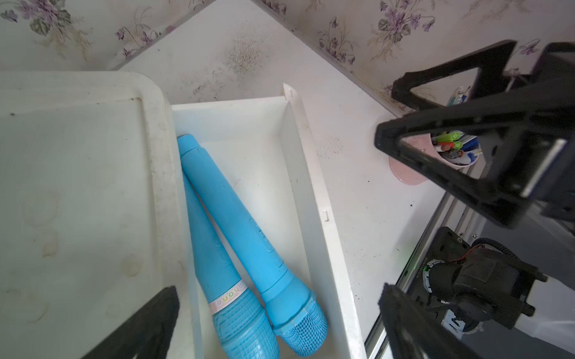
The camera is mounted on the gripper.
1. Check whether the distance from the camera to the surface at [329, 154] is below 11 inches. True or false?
False
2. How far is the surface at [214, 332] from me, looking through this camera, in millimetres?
189
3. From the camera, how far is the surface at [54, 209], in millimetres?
142
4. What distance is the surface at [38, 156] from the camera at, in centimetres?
14.8
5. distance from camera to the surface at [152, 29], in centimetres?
46.7
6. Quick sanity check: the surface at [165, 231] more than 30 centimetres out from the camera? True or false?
False
